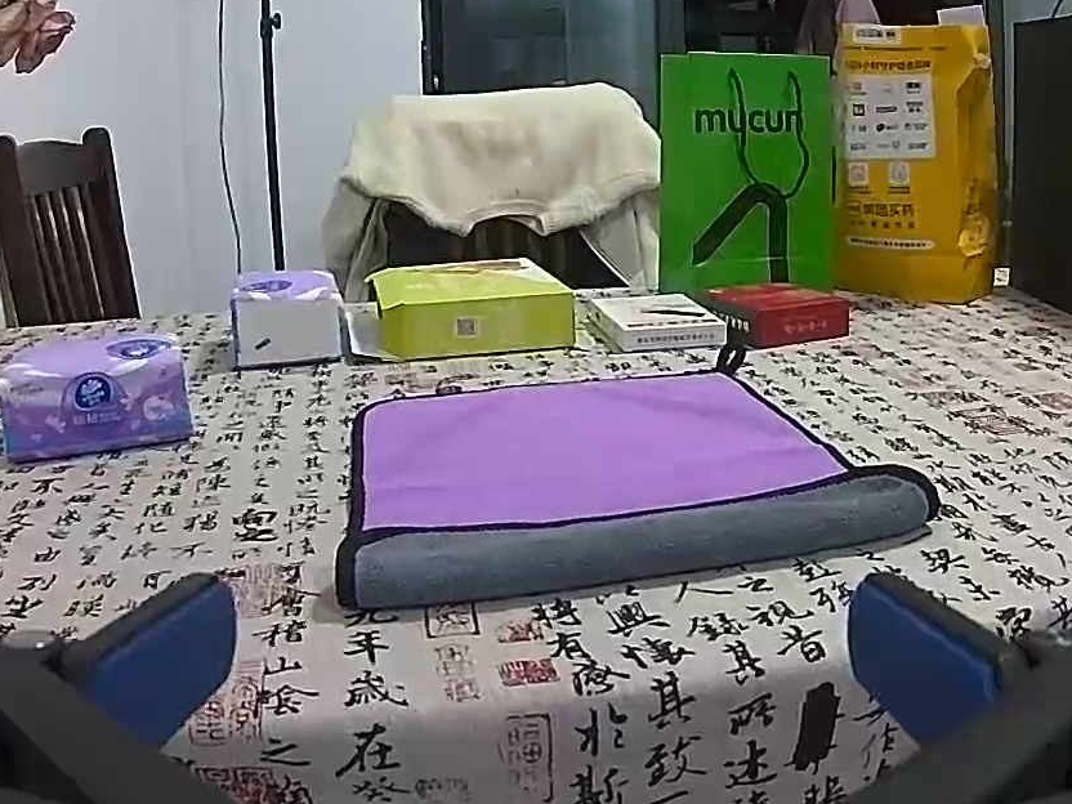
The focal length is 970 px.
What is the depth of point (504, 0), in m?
2.410
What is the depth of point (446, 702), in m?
0.345
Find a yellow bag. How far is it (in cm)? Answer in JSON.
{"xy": [912, 183], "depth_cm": 99.0}
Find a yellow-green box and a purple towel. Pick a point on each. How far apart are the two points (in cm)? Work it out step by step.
Yellow-green box: at (474, 306), depth ~ 83.7 cm
Purple towel: at (590, 447), depth ~ 59.3 cm
Gap across the image ~ 13.2 cm
Depth gap = 83.7 - 59.3 = 24.4 cm
Straight-line distance = sqrt(gap across the image**2 + depth gap**2) = sqrt(13.2**2 + 24.4**2) = 27.7 cm
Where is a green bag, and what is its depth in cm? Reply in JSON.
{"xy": [745, 190], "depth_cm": 98.7}
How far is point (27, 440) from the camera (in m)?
0.582
